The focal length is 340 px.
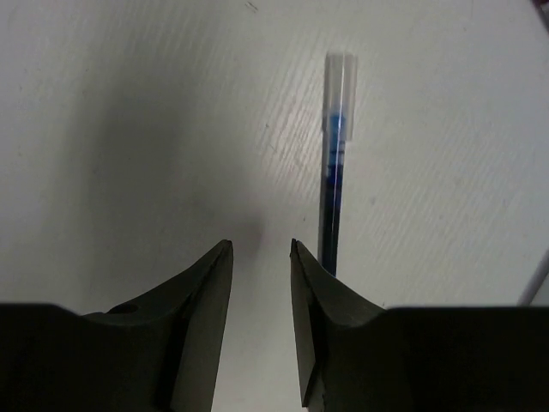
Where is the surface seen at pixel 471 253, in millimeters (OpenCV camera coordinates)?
(126, 27, 214)

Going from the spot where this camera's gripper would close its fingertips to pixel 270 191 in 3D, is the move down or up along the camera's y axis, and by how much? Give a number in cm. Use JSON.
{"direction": "up", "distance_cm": 2.7}

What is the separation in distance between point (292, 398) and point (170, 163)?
6.87 inches

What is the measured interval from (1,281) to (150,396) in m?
0.178

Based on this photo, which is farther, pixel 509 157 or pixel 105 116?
pixel 509 157

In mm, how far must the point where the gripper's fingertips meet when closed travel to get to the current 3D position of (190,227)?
57

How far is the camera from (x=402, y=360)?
0.032 meters

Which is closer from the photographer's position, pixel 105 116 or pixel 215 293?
pixel 215 293

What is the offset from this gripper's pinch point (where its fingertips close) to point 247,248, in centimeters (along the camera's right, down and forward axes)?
(-1.0, 0.5, 4.6)

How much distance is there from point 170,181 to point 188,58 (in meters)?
0.063

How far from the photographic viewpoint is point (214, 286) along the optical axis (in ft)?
0.345

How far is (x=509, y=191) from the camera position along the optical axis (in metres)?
0.206

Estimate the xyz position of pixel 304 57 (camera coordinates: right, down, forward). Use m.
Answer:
(0.016, -0.079, 0.172)

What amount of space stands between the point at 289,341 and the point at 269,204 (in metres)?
0.092

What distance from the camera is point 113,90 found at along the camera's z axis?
0.166 meters

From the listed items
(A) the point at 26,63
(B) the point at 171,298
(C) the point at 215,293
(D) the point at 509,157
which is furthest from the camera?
(D) the point at 509,157

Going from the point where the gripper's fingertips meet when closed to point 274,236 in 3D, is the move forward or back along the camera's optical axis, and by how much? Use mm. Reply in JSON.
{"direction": "forward", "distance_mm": 46}

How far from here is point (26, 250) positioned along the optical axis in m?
0.181

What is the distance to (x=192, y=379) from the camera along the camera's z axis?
0.080 metres

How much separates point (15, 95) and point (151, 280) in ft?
0.377

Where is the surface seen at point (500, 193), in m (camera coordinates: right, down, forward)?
(0.140, -0.011, 0.206)

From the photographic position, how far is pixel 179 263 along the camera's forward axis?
19.3 centimetres

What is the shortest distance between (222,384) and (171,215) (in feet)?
0.385

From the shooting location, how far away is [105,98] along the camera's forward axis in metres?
0.166

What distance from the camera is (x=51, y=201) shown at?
6.93 inches

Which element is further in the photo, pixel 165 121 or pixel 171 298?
pixel 165 121

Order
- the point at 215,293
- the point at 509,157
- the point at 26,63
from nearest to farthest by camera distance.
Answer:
1. the point at 215,293
2. the point at 26,63
3. the point at 509,157
